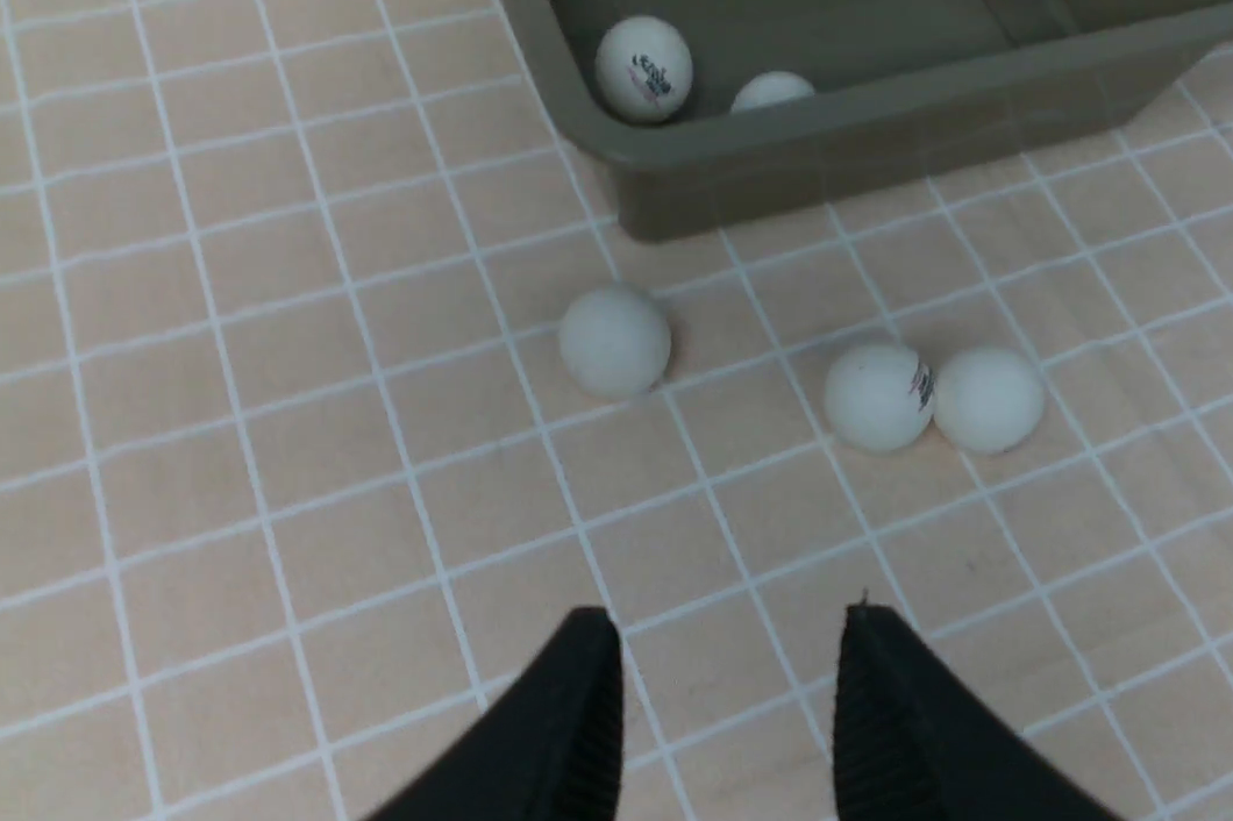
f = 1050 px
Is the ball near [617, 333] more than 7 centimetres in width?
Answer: no
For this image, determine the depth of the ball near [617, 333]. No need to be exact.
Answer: 0.36 metres
